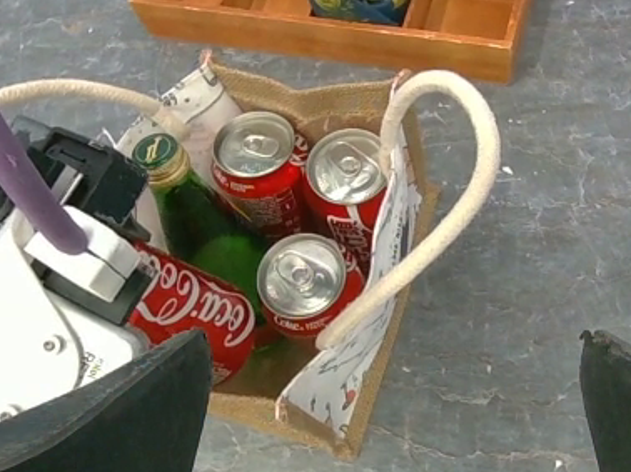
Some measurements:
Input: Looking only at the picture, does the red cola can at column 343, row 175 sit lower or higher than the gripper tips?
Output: higher
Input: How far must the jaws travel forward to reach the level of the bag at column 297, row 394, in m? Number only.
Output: 0.081
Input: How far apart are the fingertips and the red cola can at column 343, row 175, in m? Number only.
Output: 0.268
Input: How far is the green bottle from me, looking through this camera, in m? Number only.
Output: 0.384
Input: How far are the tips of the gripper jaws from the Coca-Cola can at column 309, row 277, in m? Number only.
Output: 0.238
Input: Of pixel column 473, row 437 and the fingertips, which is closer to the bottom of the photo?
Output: pixel column 473, row 437
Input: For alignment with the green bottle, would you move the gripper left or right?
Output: left
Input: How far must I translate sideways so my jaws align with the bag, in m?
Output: left 0.050
